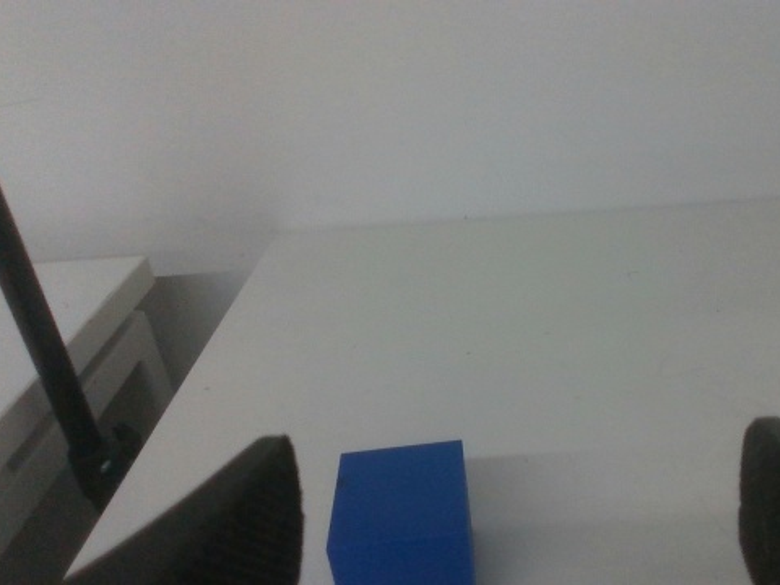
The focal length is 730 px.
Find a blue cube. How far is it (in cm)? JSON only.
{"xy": [402, 512], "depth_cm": 27.8}
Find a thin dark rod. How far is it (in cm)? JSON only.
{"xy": [41, 325], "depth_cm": 45.7}
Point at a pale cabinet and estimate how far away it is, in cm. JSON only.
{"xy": [99, 306], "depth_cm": 55.9}
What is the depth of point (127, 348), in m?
0.605
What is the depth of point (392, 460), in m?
0.304
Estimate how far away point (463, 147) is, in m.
0.625
